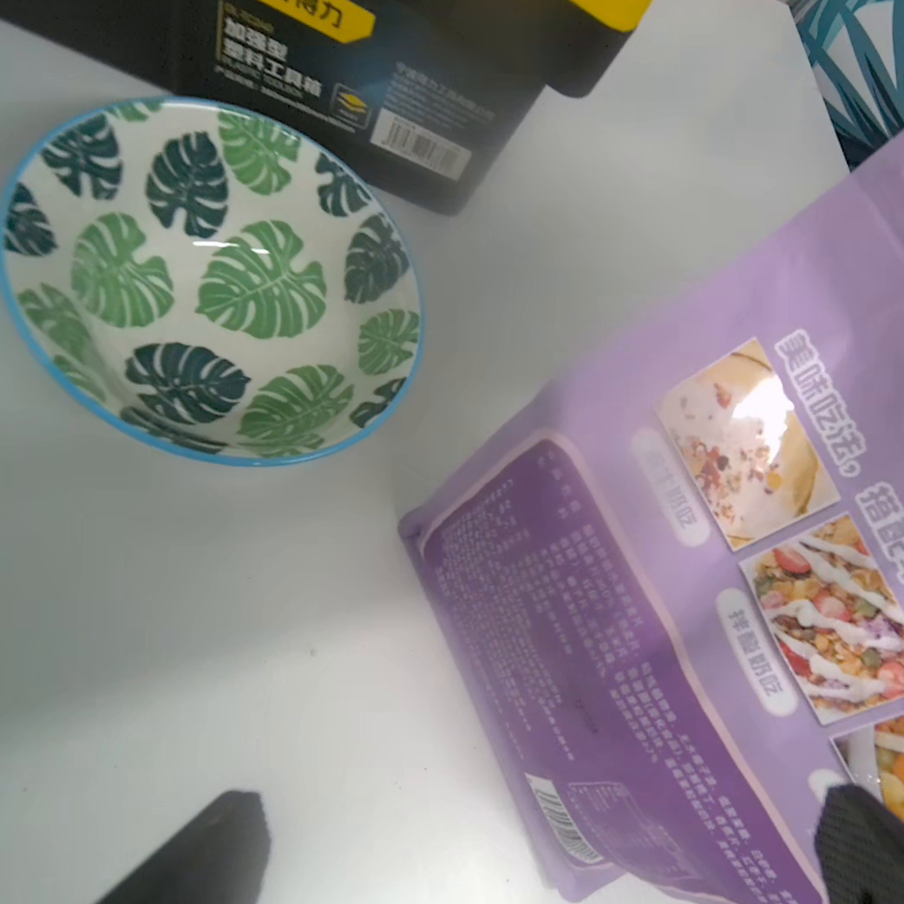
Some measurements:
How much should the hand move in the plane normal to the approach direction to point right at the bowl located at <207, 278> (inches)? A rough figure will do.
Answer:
Left: 5 inches, up: 2 inches
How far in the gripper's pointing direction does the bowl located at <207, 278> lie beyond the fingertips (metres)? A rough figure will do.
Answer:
0.17 metres
